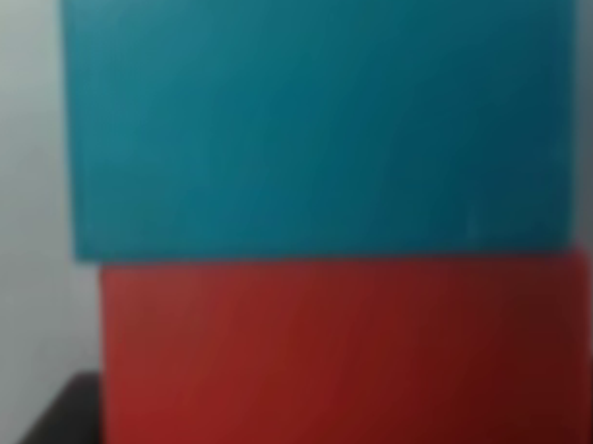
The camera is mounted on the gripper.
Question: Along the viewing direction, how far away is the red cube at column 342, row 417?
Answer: 0.105m or so.

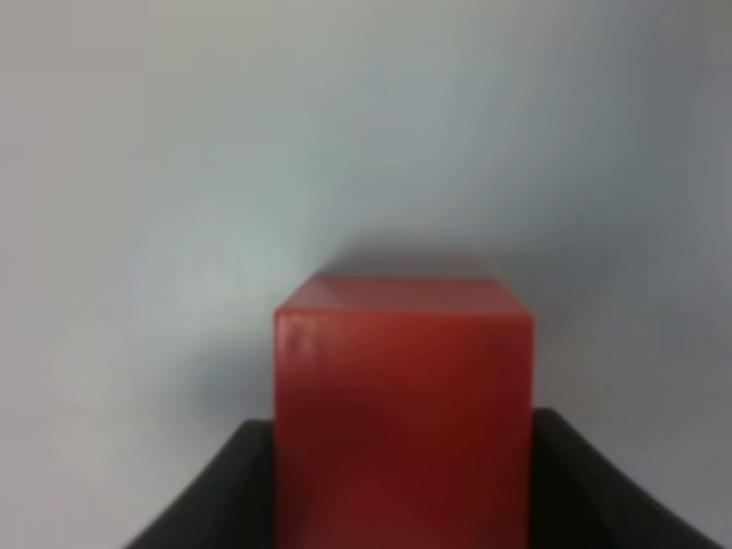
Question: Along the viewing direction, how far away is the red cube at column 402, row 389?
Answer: 0.106m or so.

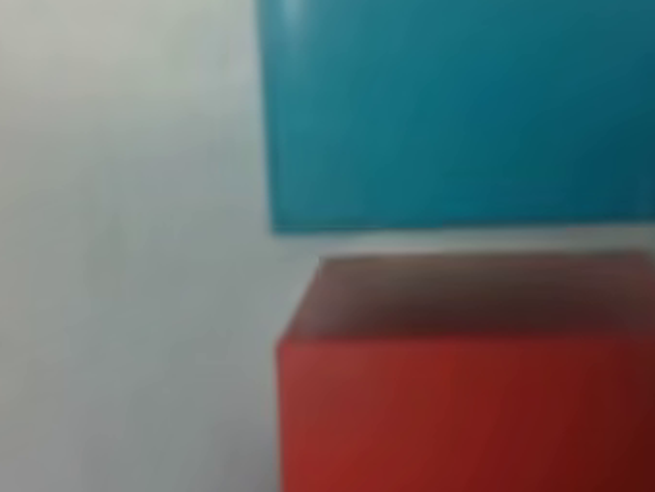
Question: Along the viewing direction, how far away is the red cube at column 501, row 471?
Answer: 0.100m or so.

